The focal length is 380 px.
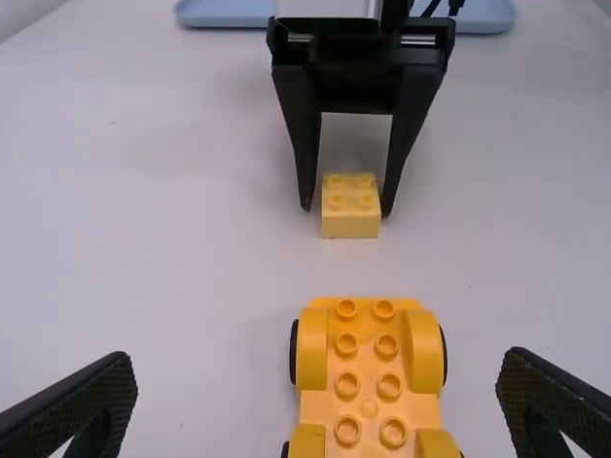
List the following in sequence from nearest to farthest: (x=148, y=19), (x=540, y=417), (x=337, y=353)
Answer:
(x=540, y=417) < (x=337, y=353) < (x=148, y=19)

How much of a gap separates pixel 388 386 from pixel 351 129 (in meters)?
0.200

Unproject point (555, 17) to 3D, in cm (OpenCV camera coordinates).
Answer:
(28.2, -24.0, 42.1)

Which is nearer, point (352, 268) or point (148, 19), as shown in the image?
point (352, 268)

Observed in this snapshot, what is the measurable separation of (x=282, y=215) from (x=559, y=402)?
0.178 metres

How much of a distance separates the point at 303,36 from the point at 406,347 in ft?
0.540

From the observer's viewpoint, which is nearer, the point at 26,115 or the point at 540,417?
the point at 540,417

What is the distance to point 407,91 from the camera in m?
0.192

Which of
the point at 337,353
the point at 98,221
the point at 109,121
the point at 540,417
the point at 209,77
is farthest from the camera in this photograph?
the point at 209,77

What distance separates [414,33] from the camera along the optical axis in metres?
0.194

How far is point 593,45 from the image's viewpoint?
371 millimetres

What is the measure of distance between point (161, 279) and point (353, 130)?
173mm

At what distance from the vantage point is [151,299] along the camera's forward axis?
196 millimetres

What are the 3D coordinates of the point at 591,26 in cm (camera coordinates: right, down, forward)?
(30.8, -21.8, 40.0)

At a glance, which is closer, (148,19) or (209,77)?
(209,77)

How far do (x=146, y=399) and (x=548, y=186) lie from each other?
258mm

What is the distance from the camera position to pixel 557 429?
2.91 inches

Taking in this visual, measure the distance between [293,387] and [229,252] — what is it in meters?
0.084

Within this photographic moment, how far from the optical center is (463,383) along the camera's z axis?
160 mm

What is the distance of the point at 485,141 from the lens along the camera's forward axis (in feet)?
0.895

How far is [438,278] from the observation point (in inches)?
7.73

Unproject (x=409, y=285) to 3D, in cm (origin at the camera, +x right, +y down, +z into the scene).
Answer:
(5.4, 2.9, 19.4)

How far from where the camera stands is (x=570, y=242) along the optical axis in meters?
0.208
